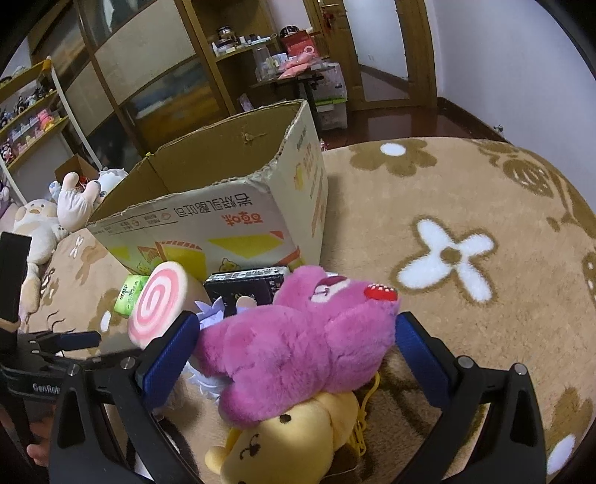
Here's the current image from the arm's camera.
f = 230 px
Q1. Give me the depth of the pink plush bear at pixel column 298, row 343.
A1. 3.6 inches

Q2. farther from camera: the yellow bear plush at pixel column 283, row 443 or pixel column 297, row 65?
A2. pixel column 297, row 65

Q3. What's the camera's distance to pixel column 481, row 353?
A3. 4.1 inches

